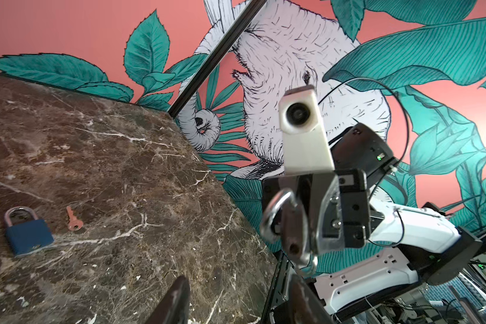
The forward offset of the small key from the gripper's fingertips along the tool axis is 19.4 cm.
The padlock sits 32.6 cm from the gripper's fingertips.
